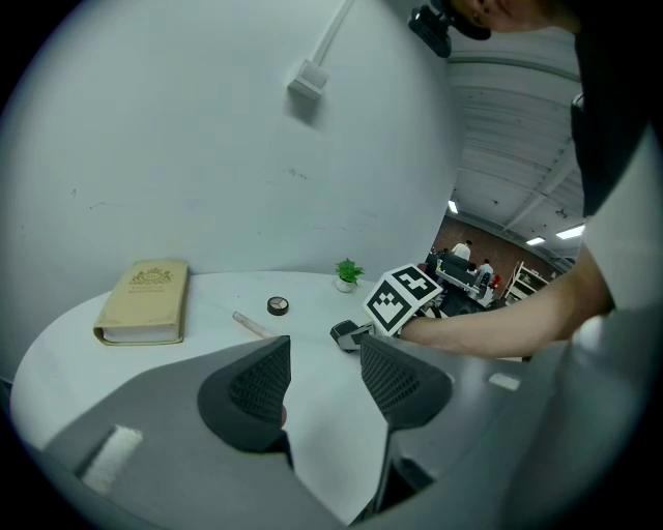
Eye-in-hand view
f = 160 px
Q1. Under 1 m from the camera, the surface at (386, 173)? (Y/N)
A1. Y

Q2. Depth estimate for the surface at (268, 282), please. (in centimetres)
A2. 44

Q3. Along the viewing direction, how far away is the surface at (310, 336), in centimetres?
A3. 31

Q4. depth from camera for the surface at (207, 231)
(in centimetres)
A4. 33

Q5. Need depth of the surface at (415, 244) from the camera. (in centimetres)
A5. 129

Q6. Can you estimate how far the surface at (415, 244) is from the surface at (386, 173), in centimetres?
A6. 87

